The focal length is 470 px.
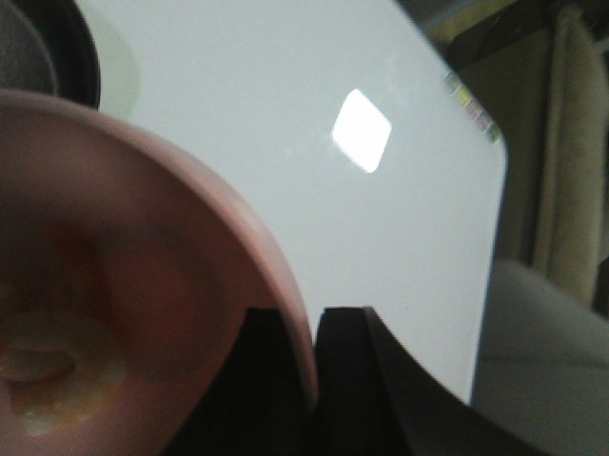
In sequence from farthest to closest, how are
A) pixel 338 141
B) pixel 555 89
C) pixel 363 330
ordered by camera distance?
pixel 555 89, pixel 338 141, pixel 363 330

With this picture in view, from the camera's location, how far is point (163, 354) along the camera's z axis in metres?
0.157

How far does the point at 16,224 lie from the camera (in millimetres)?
144

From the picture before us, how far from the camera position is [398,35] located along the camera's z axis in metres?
0.620

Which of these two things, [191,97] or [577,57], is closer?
[191,97]

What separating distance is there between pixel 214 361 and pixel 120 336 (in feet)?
0.115

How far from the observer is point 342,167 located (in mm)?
501

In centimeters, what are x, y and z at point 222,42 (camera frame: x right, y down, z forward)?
(-7.3, -16.1, 43.3)

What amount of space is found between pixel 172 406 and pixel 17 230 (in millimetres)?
74

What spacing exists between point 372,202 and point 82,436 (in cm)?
40.4

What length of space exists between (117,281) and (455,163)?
1.861 ft

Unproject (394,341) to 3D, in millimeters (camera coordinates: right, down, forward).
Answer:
(19, 26, 96)

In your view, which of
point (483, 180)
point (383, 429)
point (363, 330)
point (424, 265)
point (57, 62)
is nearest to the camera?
point (383, 429)

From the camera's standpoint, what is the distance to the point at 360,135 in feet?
1.741

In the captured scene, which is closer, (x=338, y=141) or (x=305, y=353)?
(x=305, y=353)

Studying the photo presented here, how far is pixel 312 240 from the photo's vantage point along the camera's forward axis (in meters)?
0.451

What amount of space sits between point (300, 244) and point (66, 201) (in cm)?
30.9

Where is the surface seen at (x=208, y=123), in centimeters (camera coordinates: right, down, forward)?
(-8.0, -8.1, 40.5)

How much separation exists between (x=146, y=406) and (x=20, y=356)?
44 mm

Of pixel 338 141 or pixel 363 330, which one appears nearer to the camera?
pixel 363 330

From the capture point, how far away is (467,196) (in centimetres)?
65.0

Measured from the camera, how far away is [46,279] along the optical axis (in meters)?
0.154

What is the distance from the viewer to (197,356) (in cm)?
15.4
